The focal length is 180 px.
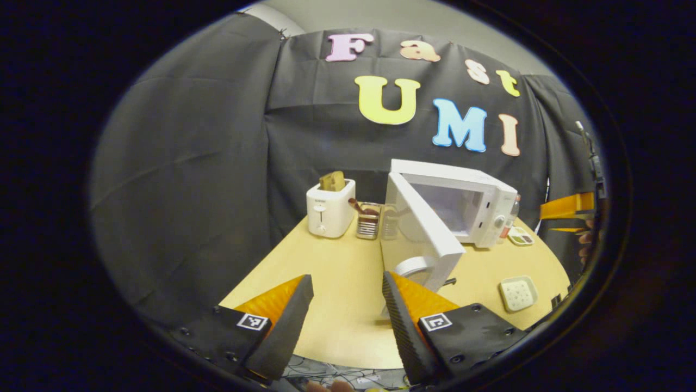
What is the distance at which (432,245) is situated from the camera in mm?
164

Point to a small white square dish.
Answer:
[518,292]

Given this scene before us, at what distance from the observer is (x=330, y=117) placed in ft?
2.593

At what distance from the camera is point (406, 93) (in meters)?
0.726

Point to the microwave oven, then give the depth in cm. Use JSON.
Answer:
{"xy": [472, 202], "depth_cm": 50.0}

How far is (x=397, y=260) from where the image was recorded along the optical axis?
29.6 centimetres

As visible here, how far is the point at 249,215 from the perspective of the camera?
2.412 ft

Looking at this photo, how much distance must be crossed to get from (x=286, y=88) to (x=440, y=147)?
927 mm

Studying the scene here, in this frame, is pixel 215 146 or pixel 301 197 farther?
pixel 301 197

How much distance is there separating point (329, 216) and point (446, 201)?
1.509ft

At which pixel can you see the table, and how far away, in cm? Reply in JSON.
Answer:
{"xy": [331, 272], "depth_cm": 41.2}

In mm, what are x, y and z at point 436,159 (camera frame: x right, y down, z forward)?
(490, -255, 856)

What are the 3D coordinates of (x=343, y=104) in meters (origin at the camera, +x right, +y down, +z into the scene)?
(-0.026, -0.559, 0.768)

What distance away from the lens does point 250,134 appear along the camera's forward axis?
680mm

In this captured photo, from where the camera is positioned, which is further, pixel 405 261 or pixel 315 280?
pixel 315 280

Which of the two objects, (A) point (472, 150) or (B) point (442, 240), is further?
(A) point (472, 150)

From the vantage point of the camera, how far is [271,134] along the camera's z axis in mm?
792

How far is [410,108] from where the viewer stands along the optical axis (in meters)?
0.760

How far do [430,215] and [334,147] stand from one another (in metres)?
0.721

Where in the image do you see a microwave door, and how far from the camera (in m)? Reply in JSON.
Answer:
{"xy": [414, 271], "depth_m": 0.169}

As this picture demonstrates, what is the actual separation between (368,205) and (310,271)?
0.321 m

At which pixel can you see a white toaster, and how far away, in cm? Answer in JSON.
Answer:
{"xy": [330, 208], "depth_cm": 52.4}

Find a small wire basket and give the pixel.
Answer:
(369, 220)
